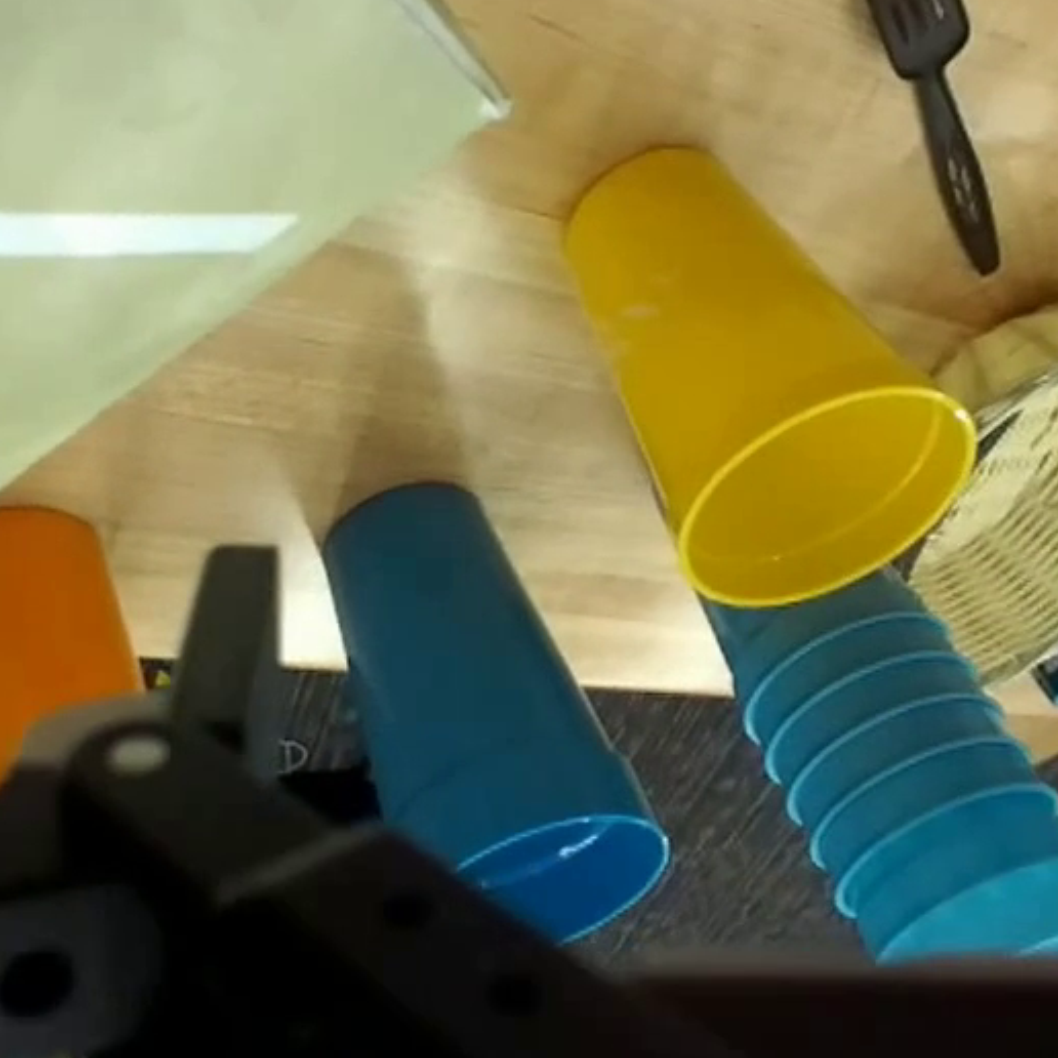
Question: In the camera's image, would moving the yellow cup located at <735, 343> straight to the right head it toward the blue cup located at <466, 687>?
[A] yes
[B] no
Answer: B

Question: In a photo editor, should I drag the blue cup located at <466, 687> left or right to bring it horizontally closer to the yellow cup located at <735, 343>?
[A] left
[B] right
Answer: B

